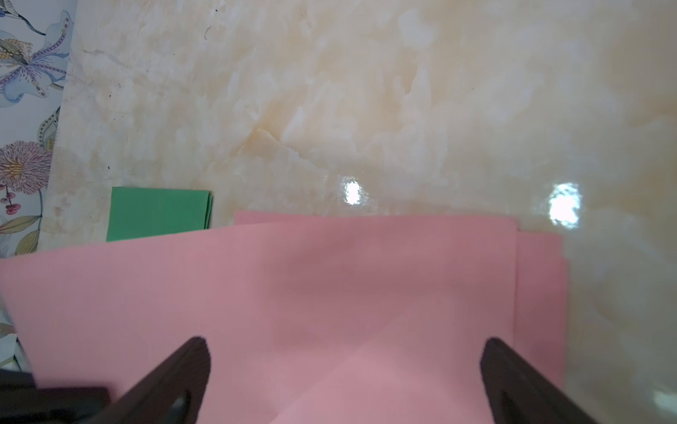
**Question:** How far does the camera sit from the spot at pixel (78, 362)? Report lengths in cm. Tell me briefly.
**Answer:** About 11.4 centimeters.

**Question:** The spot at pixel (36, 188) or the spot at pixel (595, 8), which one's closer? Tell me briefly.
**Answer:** Should be the spot at pixel (595, 8).

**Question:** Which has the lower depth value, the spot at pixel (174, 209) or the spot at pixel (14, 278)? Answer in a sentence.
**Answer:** It's the spot at pixel (14, 278).

